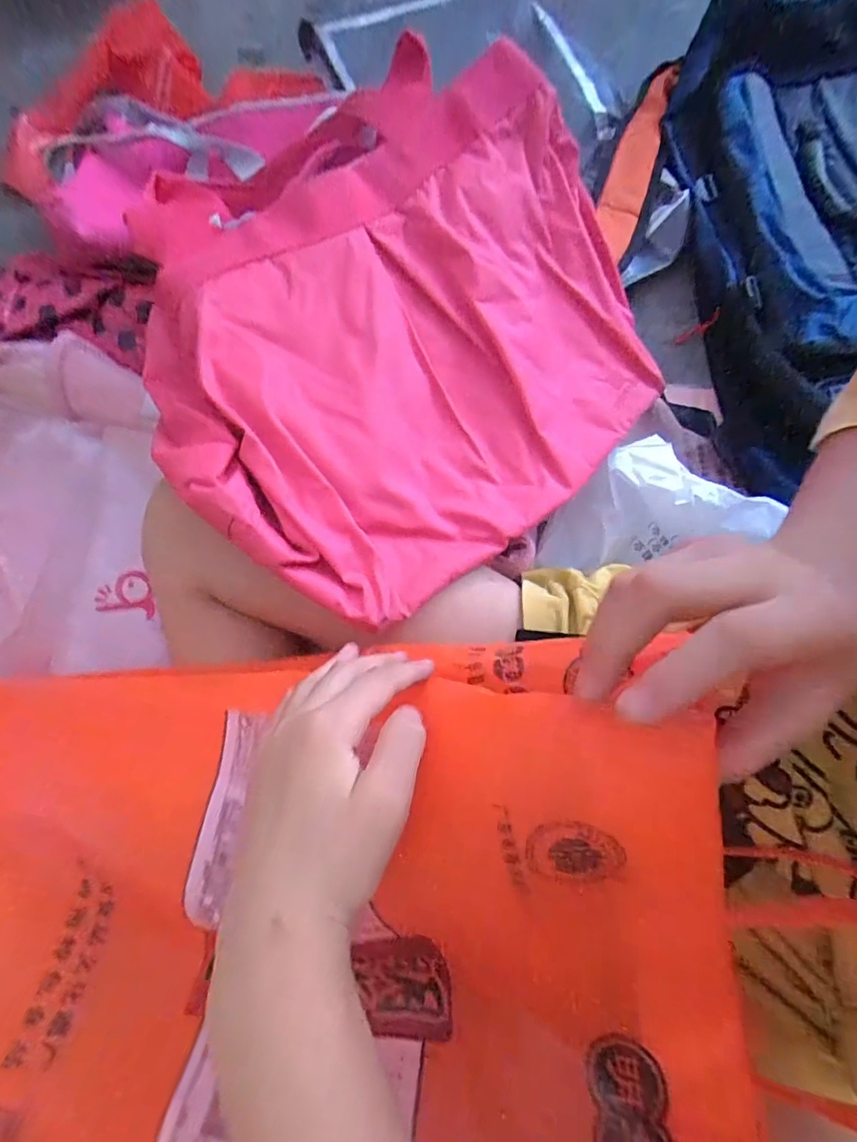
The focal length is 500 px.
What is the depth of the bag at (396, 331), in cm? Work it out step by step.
Edges: (168, 484), (594, 204)
True size ≈ 37.4 cm
Size in pixels = sqrt((594 - 168)^2 + (484 - 204)^2) = 510 px
Distance from the camera = focal length * true size / size in pixels = 500 * 37.4 / 510 = 36.7 cm
